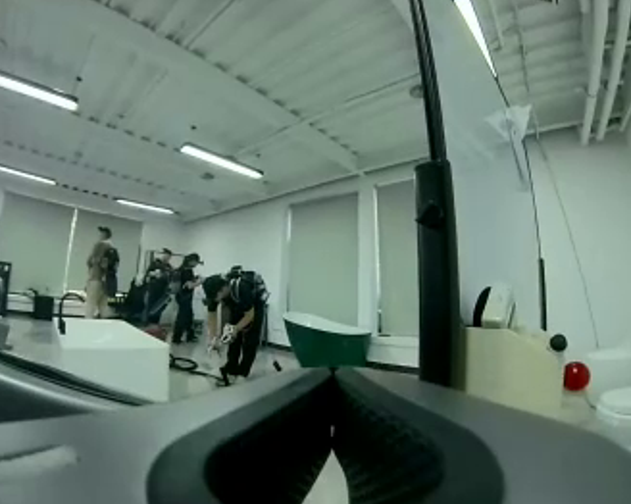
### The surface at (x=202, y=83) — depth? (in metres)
About 2.154 metres from the camera.

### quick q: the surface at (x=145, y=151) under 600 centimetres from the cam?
yes

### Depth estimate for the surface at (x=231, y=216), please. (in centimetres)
It's roughly 586.3 centimetres from the lens.

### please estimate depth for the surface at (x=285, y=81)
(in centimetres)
It's about 234.2 centimetres away.

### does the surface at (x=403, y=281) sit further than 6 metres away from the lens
no

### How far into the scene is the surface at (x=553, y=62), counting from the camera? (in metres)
Approximately 1.663 metres.

